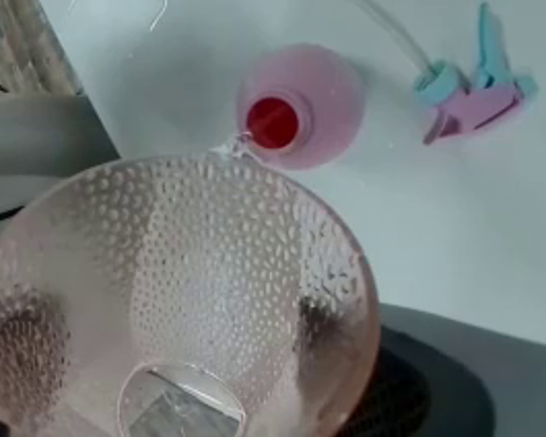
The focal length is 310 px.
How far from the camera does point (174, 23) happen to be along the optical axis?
23.8 cm

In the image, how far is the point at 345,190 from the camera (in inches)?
10.72

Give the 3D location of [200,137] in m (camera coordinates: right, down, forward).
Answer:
(-0.066, -0.076, 0.280)

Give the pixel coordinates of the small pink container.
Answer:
(305, 110)

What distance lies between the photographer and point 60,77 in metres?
1.127

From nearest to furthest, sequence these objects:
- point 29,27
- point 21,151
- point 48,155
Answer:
point 21,151, point 48,155, point 29,27

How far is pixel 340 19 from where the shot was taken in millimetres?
215

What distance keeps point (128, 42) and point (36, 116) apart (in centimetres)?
13.5

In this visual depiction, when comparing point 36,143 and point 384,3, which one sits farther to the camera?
point 36,143

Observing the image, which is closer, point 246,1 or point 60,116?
point 246,1

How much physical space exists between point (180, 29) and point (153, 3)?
41mm

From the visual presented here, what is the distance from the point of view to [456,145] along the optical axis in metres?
0.238

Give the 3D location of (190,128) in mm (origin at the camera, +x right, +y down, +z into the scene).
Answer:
(-76, -84, 278)

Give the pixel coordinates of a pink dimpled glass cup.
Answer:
[145, 242]

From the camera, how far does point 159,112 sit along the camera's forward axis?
0.278 m

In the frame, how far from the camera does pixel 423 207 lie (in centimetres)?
26.4

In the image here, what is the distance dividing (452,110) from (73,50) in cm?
37.3

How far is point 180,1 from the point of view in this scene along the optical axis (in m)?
0.228

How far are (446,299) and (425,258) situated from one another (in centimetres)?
4.9
